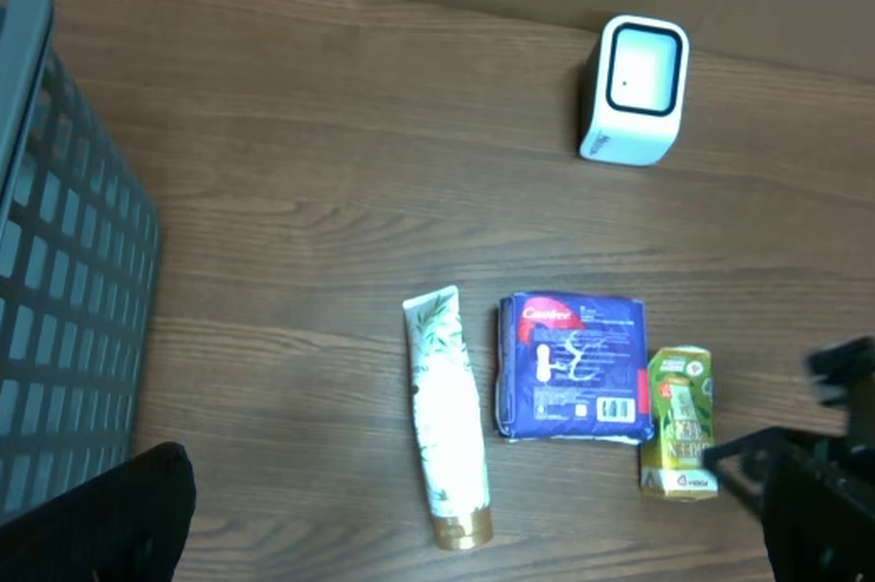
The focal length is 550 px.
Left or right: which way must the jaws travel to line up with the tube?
left
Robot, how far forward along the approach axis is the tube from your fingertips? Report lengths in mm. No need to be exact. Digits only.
297
